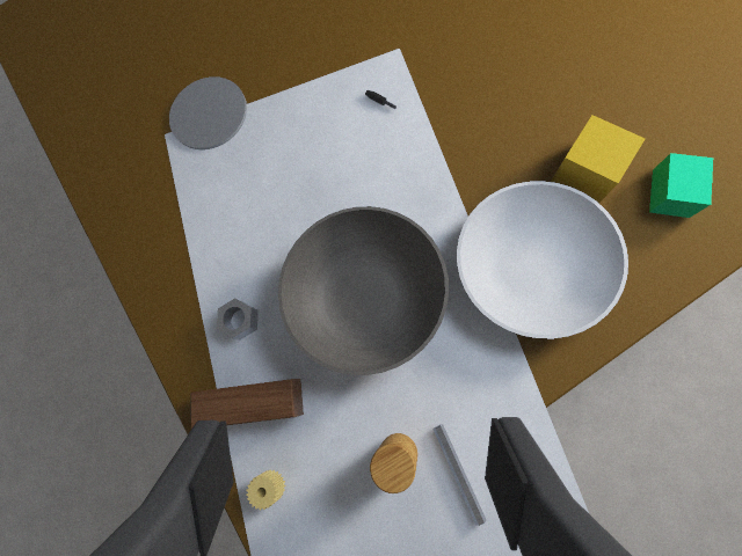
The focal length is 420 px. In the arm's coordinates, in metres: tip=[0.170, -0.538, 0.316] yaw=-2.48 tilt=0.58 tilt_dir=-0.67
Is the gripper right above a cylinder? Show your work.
Cylinder: at (394, 463)
Spot straight below the gripper: (403, 404)
Offset right in the image ≈ -0.003 m
Offset up in the image ≈ -0.036 m
Image right, in the arm's axes = (cos(yaw), sin(yaw)) = (cos(-2.48), sin(-2.48)) = (-0.789, -0.614)
Image up, in the arm's axes = (-sin(yaw), cos(yaw)) = (0.614, -0.789)
Move = offset right × image right + offset up × image up = -0.003 × (-0.789, -0.614) + (-0.036) × (0.614, -0.789) = (-0.020, 0.030) m
Goal = tip + move = (0.170, -0.538) + (-0.020, 0.030) = (0.150, -0.508) m
Distance to move = √((-0.020)² + 0.030²) = 0.036 m
Lined up (within 0.02 m)? 0.036 ≥ 0.02, so no
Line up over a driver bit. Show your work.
Driver bit: at (459, 475)
Spot straight below the gripper: (403, 404)
Offset right in the image ≈ 0.044 m
Offset up in the image ≈ -0.054 m
Image right, in the arm's axes = (cos(yaw), sin(yaw)) = (cos(-2.48), sin(-2.48)) = (-0.789, -0.614)
Image up, in the arm's axes = (-sin(yaw), cos(yaw)) = (0.614, -0.789)
Move = offset right × image right + offset up × image up = 0.044 × (-0.789, -0.614) + (-0.054) × (0.614, -0.789) = (-0.068, 0.016) m
Goal = tip + move = (0.170, -0.538) + (-0.068, 0.016) = (0.102, -0.522) m
Distance to move = √((-0.068)² + 0.016²) = 0.070 m
Lined up to begin with (within 0.02 m)? 0.070 ≥ 0.02, so no
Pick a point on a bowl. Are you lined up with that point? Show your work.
Bowl: at (363, 291)
Spot straight below the gripper: (403, 404)
Offset right in the image ≈ -0.034 m
Offset up in the image ≈ 0.100 m
Image right, in the arm's axes = (cos(yaw), sin(yaw)) = (cos(-2.48), sin(-2.48)) = (-0.789, -0.614)
Image up, in the arm's axes = (-sin(yaw), cos(yaw)) = (0.614, -0.789)
Move = offset right × image right + offset up × image up = -0.034 × (-0.789, -0.614) + 0.100 × (0.614, -0.789) = (0.088, -0.058) m
Goal = tip + move = (0.170, -0.538) + (0.088, -0.058) = (0.258, -0.596) m
Distance to move = √(0.088² + (-0.058)²) = 0.105 m
Lined up (within 0.02 m)? 0.105 ≥ 0.02, so no
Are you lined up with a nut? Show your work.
Nut: at (230, 313)
Spot straight below the gripper: (403, 404)
Offset right in the image ≈ -0.160 m
Offset up in the image ≈ 0.083 m
Image right, in the arm's axes = (cos(yaw), sin(yaw)) = (cos(-2.48), sin(-2.48)) = (-0.789, -0.614)
Image up, in the arm's axes = (-sin(yaw), cos(yaw)) = (0.614, -0.789)
Move = offset right × image right + offset up × image up = -0.160 × (-0.789, -0.614) + 0.083 × (0.614, -0.789) = (0.177, 0.033) m
Goal = tip + move = (0.170, -0.538) + (0.177, 0.033) = (0.347, -0.505) m
Distance to move = √(0.177² + 0.033²) = 0.180 m
Lined up (within 0.02 m)? 0.180 ≥ 0.02, so no
